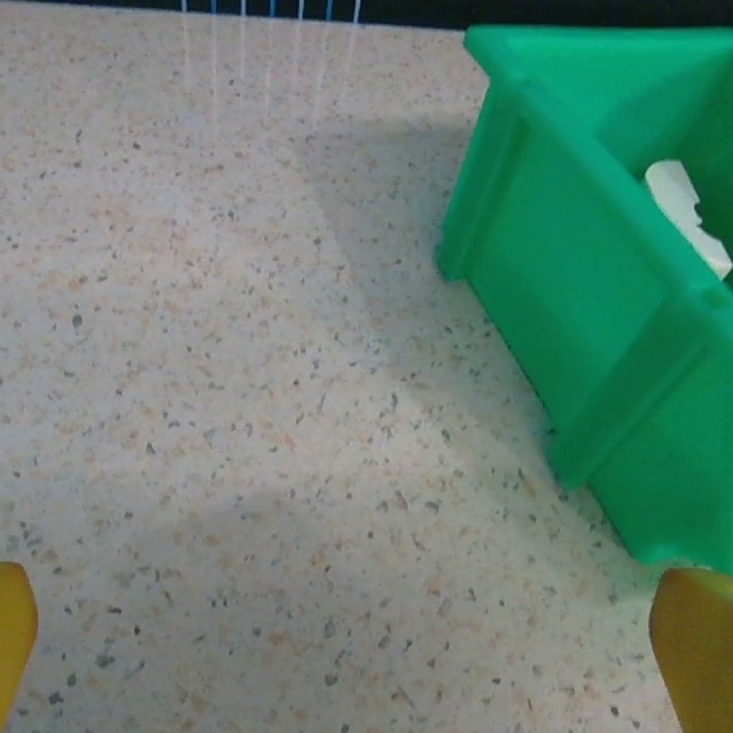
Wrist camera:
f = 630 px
The distance from the fingertips to the green bin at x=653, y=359 is 9.9 centimeters.
